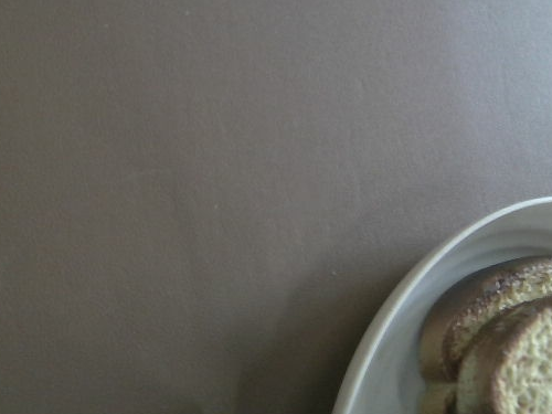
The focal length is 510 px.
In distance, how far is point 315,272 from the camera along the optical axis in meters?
0.175

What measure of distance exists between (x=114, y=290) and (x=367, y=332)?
0.080 m

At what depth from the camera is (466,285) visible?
0.180 meters

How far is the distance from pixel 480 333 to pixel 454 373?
0.016m

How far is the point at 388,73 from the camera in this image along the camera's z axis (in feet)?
0.628

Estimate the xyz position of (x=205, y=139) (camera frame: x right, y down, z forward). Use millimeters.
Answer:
(-22, -22, 164)

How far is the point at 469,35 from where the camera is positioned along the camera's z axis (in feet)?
0.679

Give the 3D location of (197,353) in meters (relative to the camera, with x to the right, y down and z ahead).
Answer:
(-0.024, 0.045, 0.159)

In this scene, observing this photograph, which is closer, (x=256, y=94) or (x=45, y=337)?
(x=45, y=337)

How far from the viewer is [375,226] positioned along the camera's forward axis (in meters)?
0.185

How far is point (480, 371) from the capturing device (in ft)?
0.508

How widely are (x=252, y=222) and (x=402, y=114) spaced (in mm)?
73

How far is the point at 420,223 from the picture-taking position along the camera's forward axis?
192 mm

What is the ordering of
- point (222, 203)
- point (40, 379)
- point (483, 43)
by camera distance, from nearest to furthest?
1. point (40, 379)
2. point (222, 203)
3. point (483, 43)

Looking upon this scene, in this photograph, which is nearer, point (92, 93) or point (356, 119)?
point (92, 93)

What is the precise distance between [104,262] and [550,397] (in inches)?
5.45

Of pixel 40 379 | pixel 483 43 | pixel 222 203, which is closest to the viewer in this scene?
pixel 40 379

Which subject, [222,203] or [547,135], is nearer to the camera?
[222,203]

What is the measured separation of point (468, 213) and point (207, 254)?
106 millimetres

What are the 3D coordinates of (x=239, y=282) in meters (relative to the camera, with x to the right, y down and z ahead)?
(-0.012, 0.024, 0.166)

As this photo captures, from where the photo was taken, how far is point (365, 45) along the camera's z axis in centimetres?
18.9

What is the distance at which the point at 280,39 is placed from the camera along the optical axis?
17.6 centimetres

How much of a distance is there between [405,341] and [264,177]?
7.3 cm
